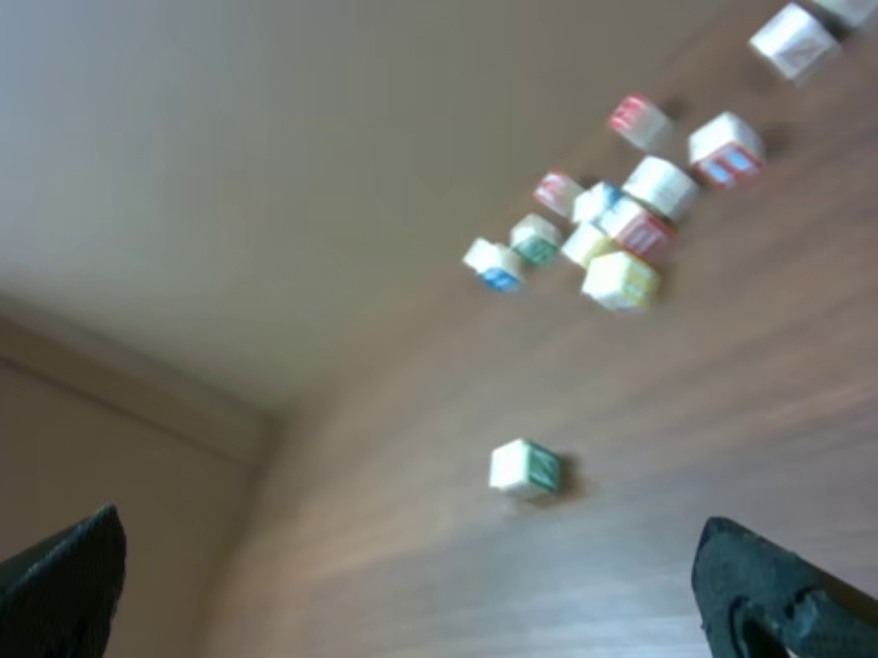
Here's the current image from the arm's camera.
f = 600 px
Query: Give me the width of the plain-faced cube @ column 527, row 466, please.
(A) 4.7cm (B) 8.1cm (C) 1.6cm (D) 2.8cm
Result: A
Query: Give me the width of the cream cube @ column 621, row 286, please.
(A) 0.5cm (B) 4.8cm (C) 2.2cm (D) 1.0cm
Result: B
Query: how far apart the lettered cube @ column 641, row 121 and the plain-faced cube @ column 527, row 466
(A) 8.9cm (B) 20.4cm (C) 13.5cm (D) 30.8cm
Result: D
